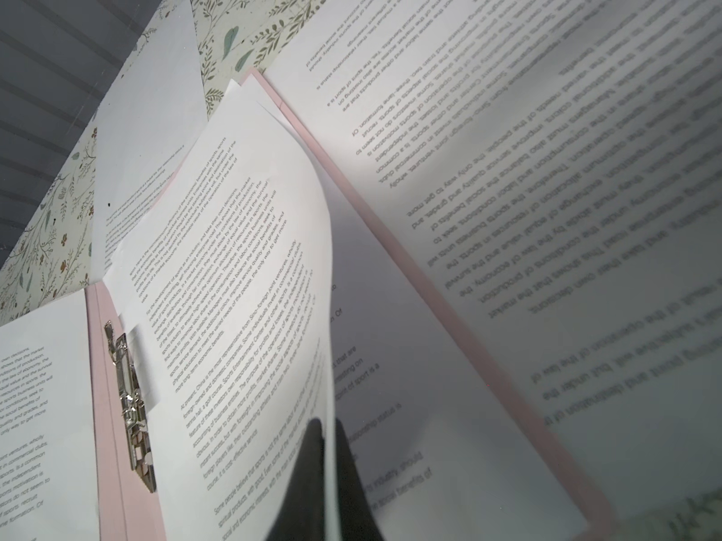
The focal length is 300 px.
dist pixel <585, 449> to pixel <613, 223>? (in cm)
7.5 centimeters.
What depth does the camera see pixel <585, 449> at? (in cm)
11.3 centimeters.
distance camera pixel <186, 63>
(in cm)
29.5 centimeters.
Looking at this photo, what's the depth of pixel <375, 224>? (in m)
0.163 meters.
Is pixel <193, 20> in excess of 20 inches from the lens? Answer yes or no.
No.
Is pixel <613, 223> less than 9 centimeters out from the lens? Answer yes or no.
No.
